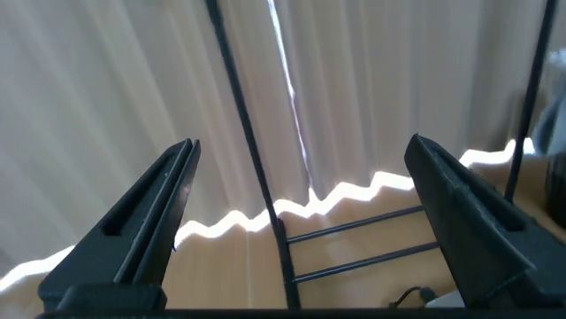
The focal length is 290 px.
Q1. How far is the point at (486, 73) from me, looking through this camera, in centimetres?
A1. The point at (486, 73) sits about 103.7 cm away.

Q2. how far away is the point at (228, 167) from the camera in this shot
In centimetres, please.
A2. 108.3 cm or so.

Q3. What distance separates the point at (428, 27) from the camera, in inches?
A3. The depth is 36.7 in.

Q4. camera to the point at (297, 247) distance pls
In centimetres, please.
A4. Maybe 105.7 cm.

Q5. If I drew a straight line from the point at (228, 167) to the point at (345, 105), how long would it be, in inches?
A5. Estimated: 19.1 in.

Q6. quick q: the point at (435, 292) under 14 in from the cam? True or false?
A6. False

